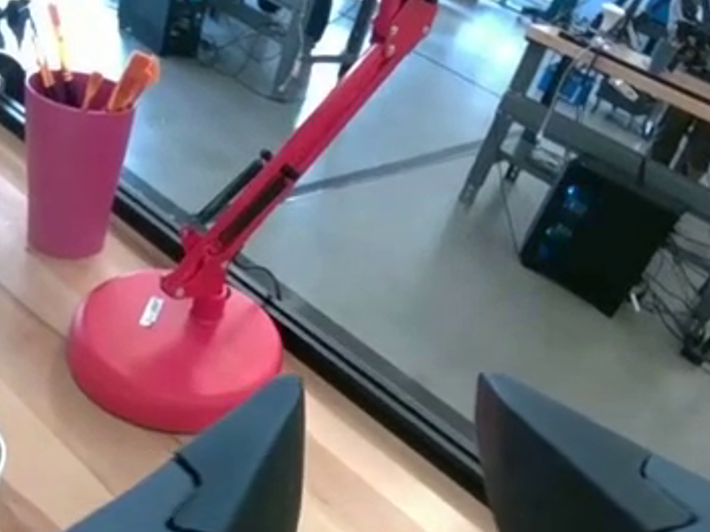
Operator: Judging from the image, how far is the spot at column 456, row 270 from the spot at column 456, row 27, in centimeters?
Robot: 287.1 centimeters
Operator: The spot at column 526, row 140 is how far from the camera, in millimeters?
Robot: 3148 millimeters
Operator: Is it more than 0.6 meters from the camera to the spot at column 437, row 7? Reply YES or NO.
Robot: NO
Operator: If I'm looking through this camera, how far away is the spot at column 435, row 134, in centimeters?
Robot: 380.5 centimeters
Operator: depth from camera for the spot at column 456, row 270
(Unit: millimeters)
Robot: 2551 millimeters
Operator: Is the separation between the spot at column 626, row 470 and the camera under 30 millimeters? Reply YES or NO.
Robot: NO
